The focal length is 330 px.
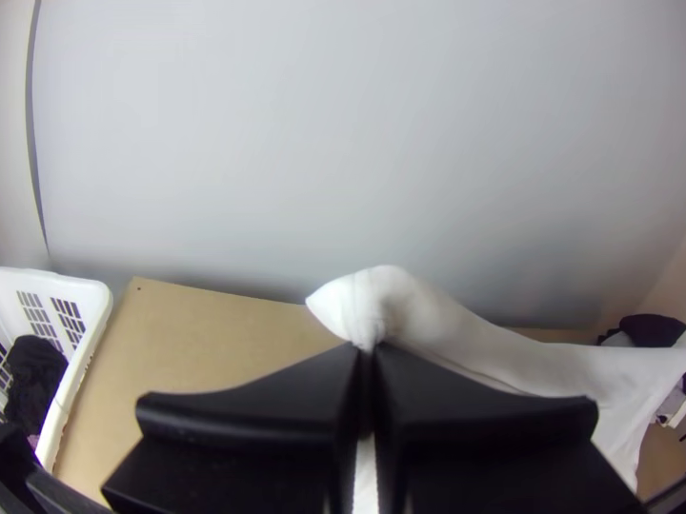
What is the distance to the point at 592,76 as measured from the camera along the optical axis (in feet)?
1.374

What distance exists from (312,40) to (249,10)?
0.113 metres

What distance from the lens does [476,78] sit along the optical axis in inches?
17.48

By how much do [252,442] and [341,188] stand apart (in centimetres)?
53.3

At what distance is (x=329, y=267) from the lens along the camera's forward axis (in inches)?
25.35

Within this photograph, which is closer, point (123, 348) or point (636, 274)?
point (123, 348)

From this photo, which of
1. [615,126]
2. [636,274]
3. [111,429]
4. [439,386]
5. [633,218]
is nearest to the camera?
[439,386]

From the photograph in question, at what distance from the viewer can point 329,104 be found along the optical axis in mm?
470

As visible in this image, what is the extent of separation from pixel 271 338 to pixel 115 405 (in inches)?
9.92

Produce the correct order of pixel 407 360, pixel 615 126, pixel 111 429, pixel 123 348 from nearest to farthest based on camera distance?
pixel 407 360 → pixel 111 429 → pixel 123 348 → pixel 615 126

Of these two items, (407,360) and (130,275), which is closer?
(407,360)

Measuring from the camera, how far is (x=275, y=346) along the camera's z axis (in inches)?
18.22

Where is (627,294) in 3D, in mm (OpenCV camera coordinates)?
(947, 122, 789)

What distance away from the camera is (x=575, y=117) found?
0.471 meters

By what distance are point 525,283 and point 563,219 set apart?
0.607ft

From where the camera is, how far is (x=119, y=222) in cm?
55.8

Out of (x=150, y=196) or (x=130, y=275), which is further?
(x=130, y=275)

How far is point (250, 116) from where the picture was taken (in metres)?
0.474

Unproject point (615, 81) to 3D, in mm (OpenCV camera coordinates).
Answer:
(540, -363, 415)

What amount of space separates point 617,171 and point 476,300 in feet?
1.541

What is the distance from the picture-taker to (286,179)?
1.761ft

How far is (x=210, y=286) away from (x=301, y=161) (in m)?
0.330

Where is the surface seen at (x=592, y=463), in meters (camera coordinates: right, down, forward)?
(0.036, 0.030, 0.030)
